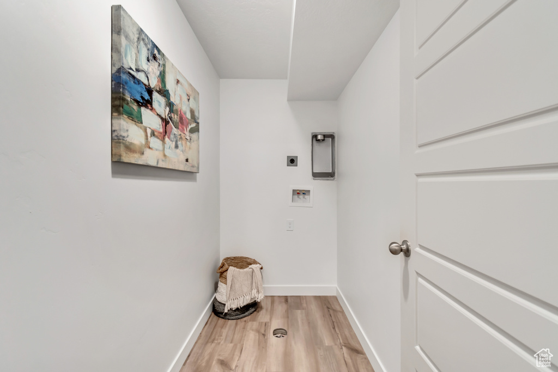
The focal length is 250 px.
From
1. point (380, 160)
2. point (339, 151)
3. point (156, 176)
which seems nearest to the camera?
point (156, 176)

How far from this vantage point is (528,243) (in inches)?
17.0

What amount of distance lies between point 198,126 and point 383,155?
4.26 ft

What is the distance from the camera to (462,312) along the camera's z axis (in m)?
0.59

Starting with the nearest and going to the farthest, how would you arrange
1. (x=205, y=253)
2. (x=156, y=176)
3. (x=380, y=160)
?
(x=156, y=176) < (x=380, y=160) < (x=205, y=253)

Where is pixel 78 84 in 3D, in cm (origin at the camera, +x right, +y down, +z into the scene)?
(-63, -32, 77)

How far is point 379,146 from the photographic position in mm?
1520

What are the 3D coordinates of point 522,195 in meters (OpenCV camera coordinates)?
(0.44, 0.02, 0.44)

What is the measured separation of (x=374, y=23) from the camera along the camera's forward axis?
1397mm

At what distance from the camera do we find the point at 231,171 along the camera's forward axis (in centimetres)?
258

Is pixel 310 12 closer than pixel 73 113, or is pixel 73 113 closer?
pixel 73 113

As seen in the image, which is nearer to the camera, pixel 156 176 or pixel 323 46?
pixel 156 176

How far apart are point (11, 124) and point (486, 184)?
3.53 feet

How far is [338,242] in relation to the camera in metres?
2.55

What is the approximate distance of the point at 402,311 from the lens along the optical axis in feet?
2.90

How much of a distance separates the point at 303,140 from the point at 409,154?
182 cm

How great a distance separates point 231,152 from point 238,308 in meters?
1.50

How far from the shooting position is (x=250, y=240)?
8.50 ft

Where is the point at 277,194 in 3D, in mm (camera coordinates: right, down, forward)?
(-14, 87, 2600)

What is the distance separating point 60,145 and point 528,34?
111cm

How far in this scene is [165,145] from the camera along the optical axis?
50.1 inches

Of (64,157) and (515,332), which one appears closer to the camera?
(515,332)

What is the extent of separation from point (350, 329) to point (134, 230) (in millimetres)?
1811
